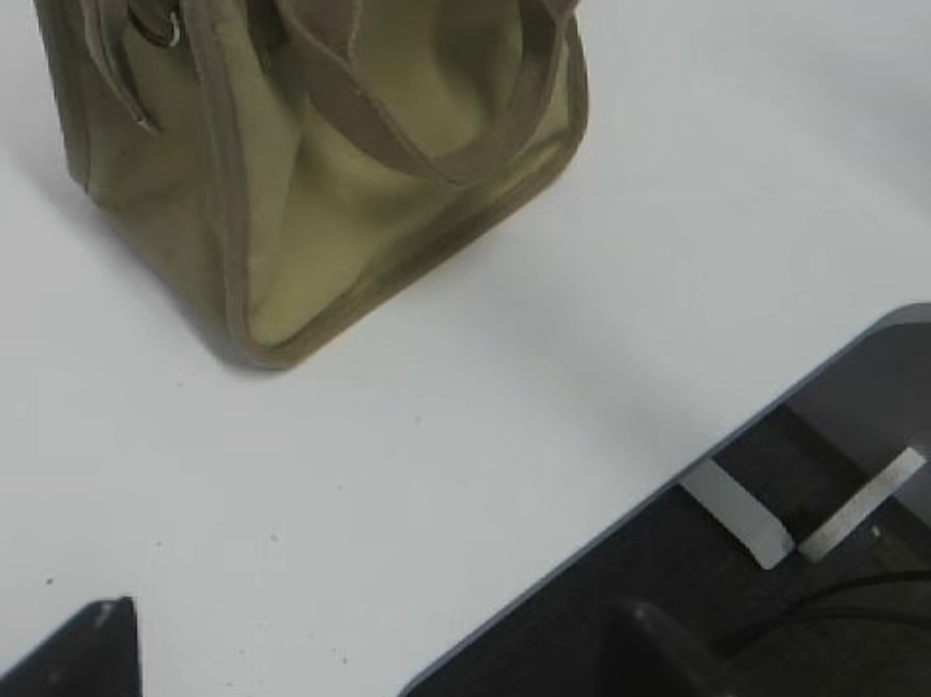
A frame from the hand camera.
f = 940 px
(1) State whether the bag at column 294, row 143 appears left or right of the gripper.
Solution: left
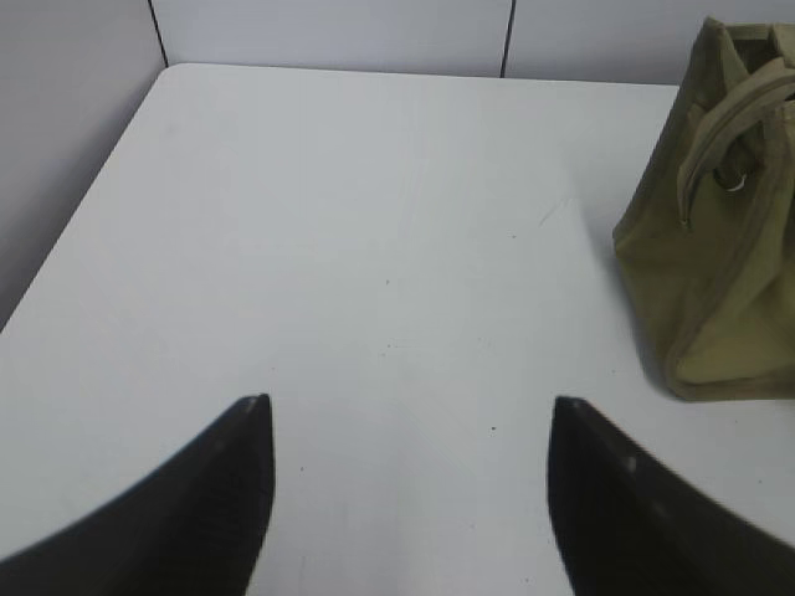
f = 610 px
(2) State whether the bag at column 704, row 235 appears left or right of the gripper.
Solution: right
